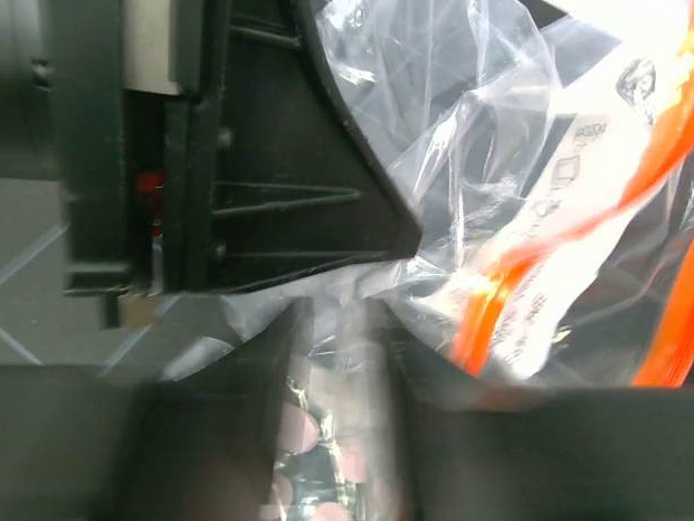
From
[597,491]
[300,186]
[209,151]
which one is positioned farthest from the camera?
[300,186]

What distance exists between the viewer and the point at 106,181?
77 mm

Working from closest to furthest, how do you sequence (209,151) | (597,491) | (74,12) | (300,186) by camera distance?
1. (597,491)
2. (74,12)
3. (209,151)
4. (300,186)

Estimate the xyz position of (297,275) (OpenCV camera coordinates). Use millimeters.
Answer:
(-14, 4, 128)

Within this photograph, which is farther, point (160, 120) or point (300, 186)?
point (300, 186)

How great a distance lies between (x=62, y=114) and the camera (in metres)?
0.069

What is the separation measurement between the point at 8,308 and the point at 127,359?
0.092 meters

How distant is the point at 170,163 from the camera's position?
0.087 m

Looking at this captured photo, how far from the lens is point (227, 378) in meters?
0.080

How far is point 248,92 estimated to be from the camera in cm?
9.6

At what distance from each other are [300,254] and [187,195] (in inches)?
1.74

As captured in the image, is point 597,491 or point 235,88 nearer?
point 597,491

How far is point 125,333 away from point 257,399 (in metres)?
0.271

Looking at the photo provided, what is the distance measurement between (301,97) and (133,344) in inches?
10.03

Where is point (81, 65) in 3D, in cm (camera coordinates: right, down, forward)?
(-4.1, -3.0, 6.7)

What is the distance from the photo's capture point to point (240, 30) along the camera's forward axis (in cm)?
8.6

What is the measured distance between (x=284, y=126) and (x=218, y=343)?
0.752 feet

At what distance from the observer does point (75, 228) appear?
0.079 metres

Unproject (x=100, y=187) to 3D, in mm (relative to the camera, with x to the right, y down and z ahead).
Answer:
(-44, -13, 77)

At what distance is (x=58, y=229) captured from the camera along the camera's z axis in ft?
1.065

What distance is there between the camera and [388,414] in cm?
9.7
